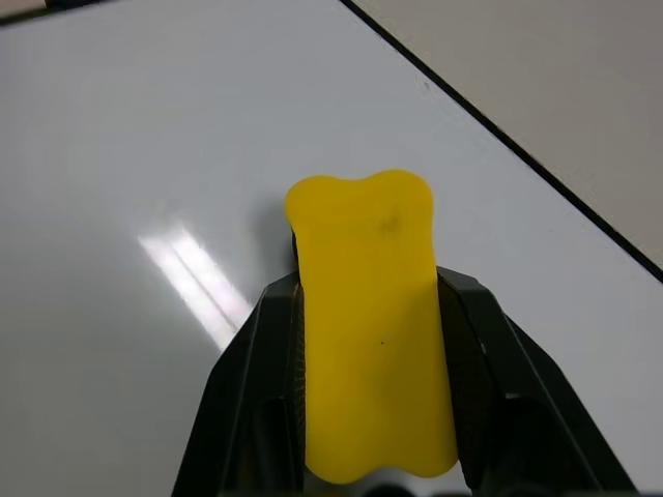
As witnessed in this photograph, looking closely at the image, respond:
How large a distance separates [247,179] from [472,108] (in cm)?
8.0

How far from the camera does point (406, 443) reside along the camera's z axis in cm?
7.8

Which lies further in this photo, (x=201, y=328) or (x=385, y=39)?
(x=385, y=39)

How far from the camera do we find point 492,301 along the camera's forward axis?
0.08 m

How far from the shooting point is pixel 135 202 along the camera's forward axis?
0.11 m

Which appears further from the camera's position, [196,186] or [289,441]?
[196,186]

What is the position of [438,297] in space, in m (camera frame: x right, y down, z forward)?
(0.024, 0.011, 0.088)

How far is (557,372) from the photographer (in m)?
0.07

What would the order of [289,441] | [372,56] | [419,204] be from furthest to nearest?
1. [372,56]
2. [419,204]
3. [289,441]

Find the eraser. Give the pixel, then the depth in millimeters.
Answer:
(371, 320), 86 millimeters

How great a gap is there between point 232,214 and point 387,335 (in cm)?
5.5

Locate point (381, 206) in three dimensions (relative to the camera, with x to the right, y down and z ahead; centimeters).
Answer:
(1.3, -1.0, 9.5)

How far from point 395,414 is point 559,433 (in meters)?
0.03

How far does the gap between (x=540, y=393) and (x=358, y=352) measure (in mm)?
34

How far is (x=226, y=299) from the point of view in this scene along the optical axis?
10.6cm

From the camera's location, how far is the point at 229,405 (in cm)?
6.0

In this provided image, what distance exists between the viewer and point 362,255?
0.09 m

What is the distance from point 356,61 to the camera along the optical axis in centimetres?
13.8
